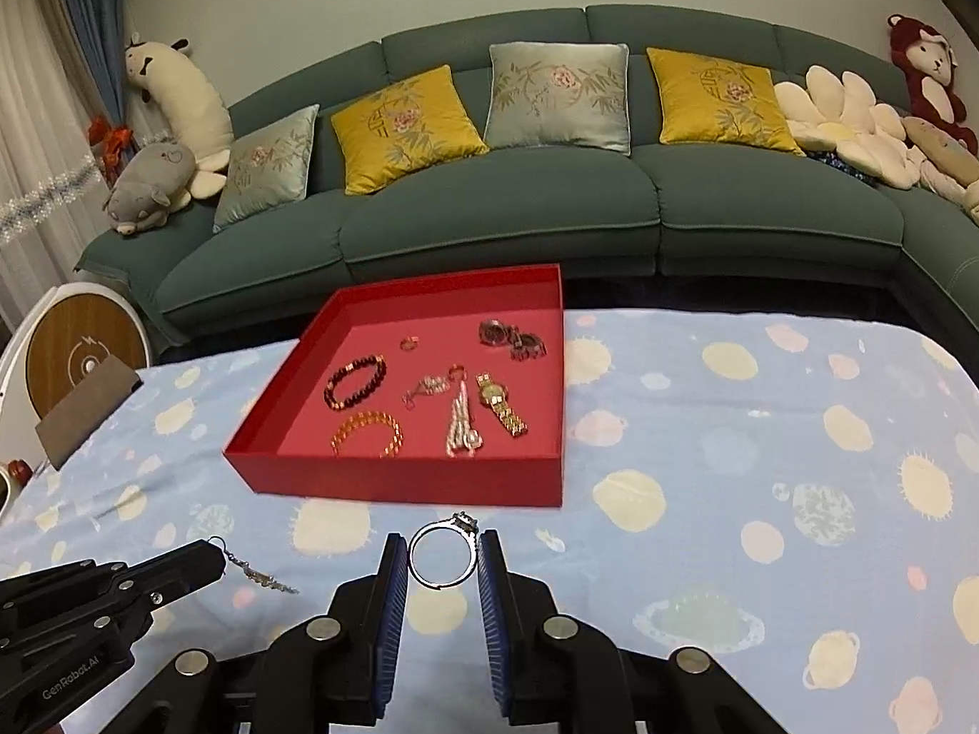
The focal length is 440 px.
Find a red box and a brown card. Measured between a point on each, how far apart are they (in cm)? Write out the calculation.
Red box: pixel (295, 407), depth ≈ 38.7 cm
Brown card: pixel (112, 381), depth ≈ 57.4 cm
Offset across the image ≈ 41.2 cm
Depth offset = 57.4 - 38.7 = 18.7 cm
Straight-line distance = √(offset across the image² + depth offset²) = √(41.2² + 18.7²) = 45.2 cm
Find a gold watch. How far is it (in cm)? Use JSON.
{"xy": [493, 394], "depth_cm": 33.8}
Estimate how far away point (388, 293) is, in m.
0.446
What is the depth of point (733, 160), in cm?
69.1
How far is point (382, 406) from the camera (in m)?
0.373
